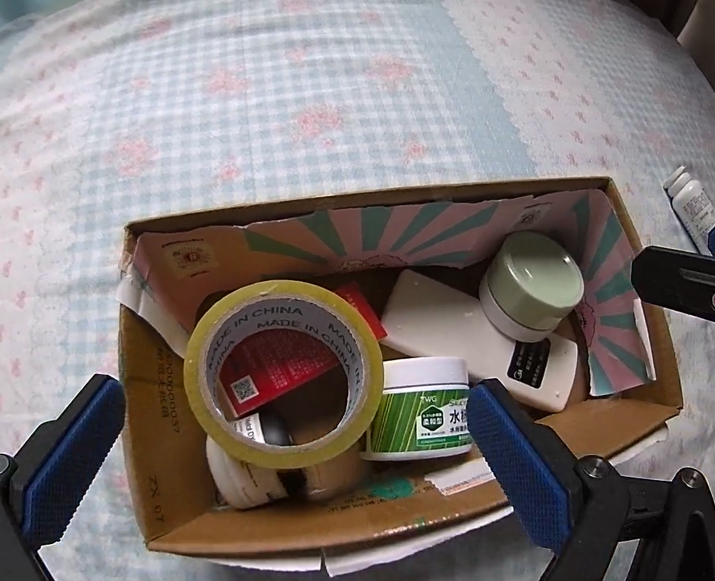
Operator: How far does the camera sit from the pale green lidded jar at (530, 282) (centimeters)? Tell me briefly.
Robot: Around 26.0 cm.
Operator: How far does the camera sit from the white round case at (243, 477) (centimeters)? Tell me briefly.
Robot: Around 19.8 cm.
Operator: How far does the camera sit from the green-and-white jar at (418, 407) (centimeters)? Tell me briefly.
Robot: Around 21.9 cm.
Operator: How far does the camera sit from the red packet at (277, 367) (centimeters)? Tell me briefly.
Robot: Around 21.7 cm.
Operator: How far does the camera sit from pixel (589, 296) (centimeters)? Tell me briefly.
Robot: Around 28.9 cm.
Operator: How far does the camera sit from pixel (435, 419) (centimeters)? Tell me briefly.
Robot: Around 21.8 cm.
Operator: Estimate the distance between the camera and pixel (154, 186). Measure in centimeters. Tell me briefly.
Robot: Looks like 31.5 cm.
